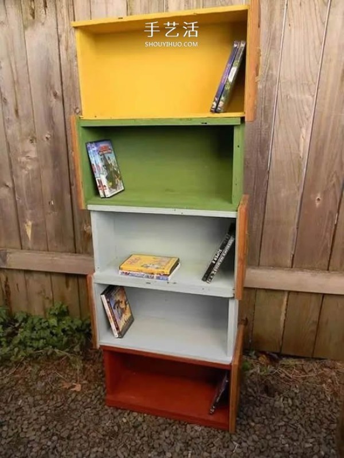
Query: Could you tell me how long the wooden side panel of shelf at (241,246) is in the real world, in metres? Answer in a sentence.
Result: It's about 0.30 m long.
Query: How much does the yellow book measure along its longest side, in metres? Tell me briefly.
Result: Approximately 0.17 m.
Query: Find the distance between the yellow book and the camera. Answer in metres. Answer in a sentence.
Result: It's roughly 1.50 m from the lens.
Query: how far the wooden side panel of shelf at (241,246) from the yellow book at (149,264)
Answer in metres. Tell me briefly.
Result: Around 0.31 m.
